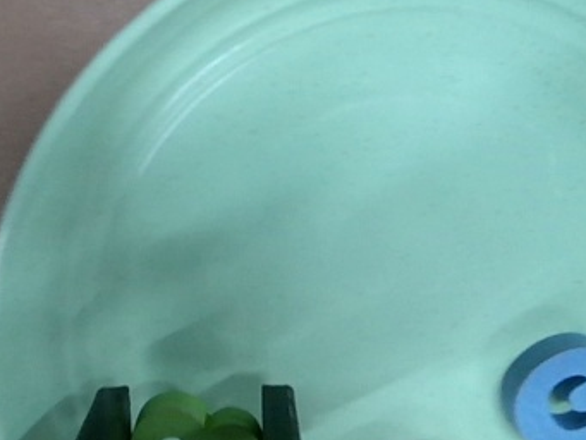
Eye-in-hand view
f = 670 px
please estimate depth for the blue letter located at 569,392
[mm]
181 millimeters, roughly.
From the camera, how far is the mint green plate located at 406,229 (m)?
The camera is 0.167 meters from the mint green plate located at 406,229.
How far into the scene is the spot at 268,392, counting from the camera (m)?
It's 0.155 meters away.
